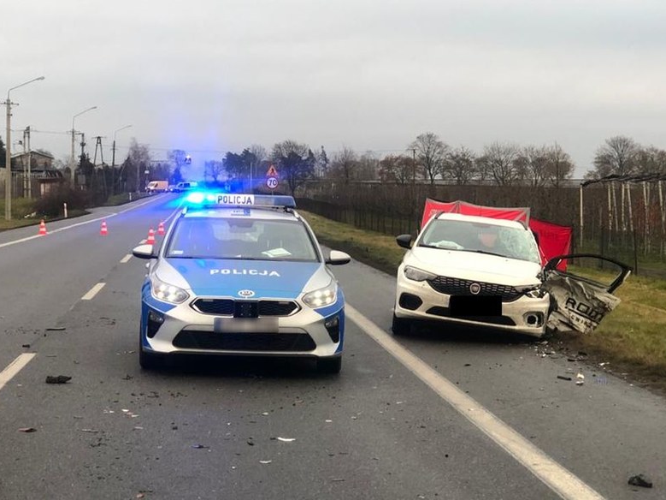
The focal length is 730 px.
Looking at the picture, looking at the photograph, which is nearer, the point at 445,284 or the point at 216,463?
the point at 216,463

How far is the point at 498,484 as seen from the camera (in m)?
4.21

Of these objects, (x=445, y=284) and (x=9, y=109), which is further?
(x=9, y=109)

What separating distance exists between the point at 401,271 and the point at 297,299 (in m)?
2.96

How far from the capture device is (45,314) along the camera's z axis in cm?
984

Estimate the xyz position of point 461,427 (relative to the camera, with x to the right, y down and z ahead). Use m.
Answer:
(0.93, 1.28, 5.29)

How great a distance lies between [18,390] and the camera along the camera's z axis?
595cm

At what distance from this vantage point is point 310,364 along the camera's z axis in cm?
717

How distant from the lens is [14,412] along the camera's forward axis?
5351mm

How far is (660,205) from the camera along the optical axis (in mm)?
31401

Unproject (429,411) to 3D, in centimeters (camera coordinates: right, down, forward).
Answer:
(75, 125, 570)

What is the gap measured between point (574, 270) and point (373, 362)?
50.2ft

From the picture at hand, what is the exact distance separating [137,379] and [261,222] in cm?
237

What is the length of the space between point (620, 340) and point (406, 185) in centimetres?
3442

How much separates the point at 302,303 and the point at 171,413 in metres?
1.52

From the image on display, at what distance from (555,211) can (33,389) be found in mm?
31504

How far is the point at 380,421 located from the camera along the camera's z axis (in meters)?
5.40

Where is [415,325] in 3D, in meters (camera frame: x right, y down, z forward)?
(1.07, 0.98, 9.52)

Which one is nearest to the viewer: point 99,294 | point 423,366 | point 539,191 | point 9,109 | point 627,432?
point 627,432

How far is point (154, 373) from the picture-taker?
21.5 ft

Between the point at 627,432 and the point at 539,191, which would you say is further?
the point at 539,191

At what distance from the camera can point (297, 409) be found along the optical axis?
565 centimetres

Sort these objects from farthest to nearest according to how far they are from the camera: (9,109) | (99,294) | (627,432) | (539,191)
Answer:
(9,109)
(539,191)
(99,294)
(627,432)
